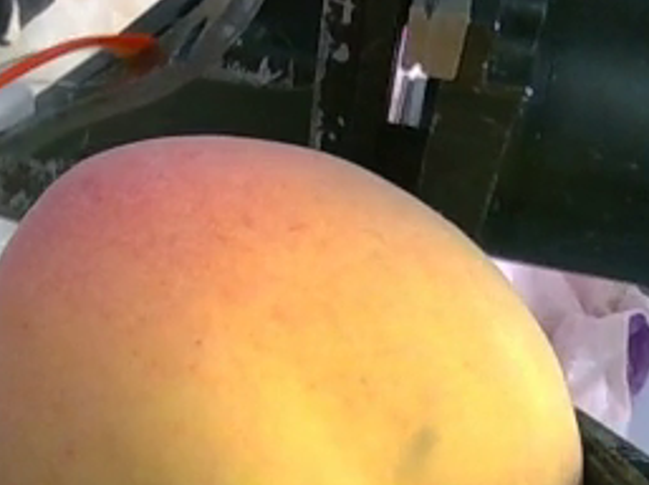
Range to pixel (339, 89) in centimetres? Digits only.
14.1
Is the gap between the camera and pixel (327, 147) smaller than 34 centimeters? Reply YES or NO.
YES
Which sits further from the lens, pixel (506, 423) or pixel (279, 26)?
pixel (279, 26)
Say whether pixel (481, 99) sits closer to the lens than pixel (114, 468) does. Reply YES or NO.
NO
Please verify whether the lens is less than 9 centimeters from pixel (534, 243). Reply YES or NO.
NO
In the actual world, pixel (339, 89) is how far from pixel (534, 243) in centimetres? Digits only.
4.1
